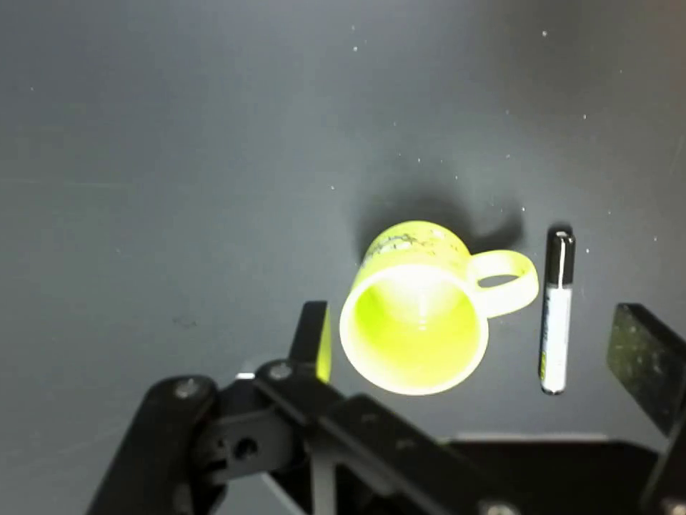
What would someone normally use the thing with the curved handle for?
It is a mug, normally used for drinking hot or cold beverages.

If I'm looking through this camera, how far away is the surface at x=664, y=493?
0.070 meters

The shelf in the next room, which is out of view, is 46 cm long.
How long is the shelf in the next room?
The shelf in the next room is 46 cm long.

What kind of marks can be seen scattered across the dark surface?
Small white specks are scattered across the dark surface.

What depth would a depth sensor at the camera report for the surface at x=594, y=401?
0.410 meters

Depth reading at the marker at pixel x=556, y=330?
0.374 meters

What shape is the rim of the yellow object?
Round, like a circle

Find the distance between the surface at x=141, y=163 and the marker at pixel x=556, y=330.
0.329 meters

